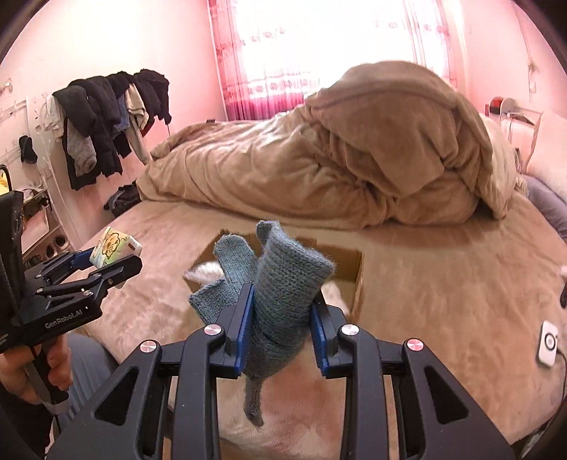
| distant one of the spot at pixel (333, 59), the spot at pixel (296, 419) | the spot at pixel (333, 59) |
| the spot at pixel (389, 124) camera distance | 30.0 centimeters |
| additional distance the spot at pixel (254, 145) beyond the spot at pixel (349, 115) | 22.3 centimeters |
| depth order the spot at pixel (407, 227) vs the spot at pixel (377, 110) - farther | the spot at pixel (407, 227) |
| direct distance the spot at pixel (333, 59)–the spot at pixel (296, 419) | 297.2 centimeters |
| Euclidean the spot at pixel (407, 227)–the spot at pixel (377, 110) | 29.2 centimeters |
